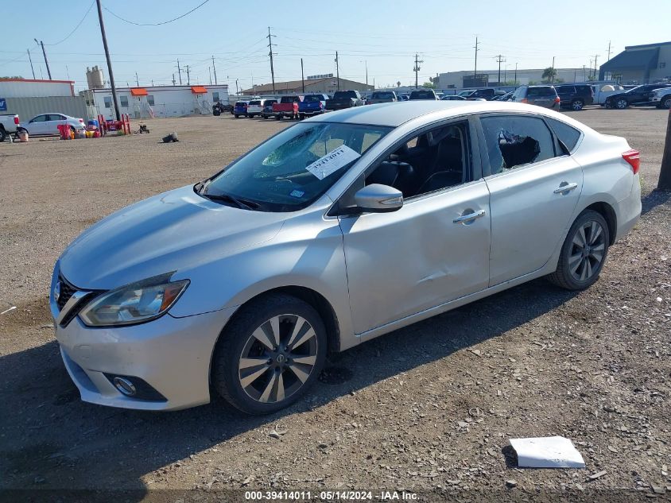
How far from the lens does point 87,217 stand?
8.36 meters

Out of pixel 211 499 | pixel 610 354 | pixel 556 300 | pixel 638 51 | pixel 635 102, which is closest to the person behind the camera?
pixel 211 499

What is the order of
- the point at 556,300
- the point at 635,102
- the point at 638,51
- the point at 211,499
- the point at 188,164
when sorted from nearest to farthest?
1. the point at 211,499
2. the point at 556,300
3. the point at 188,164
4. the point at 635,102
5. the point at 638,51

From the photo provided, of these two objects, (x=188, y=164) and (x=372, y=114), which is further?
(x=188, y=164)

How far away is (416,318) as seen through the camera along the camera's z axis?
3654 millimetres

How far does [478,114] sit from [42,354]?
147 inches

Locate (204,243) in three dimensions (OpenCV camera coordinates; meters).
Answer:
(-0.73, -0.04, 2.96)

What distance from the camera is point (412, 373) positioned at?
3.58 metres

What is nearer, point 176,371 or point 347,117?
point 176,371

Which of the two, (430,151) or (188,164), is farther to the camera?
(188,164)

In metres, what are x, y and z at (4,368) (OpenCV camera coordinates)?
(-2.36, 0.83, 3.79)

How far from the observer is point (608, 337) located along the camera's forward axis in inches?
156

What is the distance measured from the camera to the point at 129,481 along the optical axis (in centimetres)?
268

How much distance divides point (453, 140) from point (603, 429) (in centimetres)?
221

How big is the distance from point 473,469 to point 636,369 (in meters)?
1.58

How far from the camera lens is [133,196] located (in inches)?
391

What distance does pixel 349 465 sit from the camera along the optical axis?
2750 mm

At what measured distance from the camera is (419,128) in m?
3.70

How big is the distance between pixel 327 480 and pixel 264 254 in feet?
4.00

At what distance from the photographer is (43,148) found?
909 inches

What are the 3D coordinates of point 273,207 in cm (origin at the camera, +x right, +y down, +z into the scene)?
(-39, -28, 334)

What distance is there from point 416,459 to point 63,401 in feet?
7.40

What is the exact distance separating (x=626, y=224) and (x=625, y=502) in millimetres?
3100
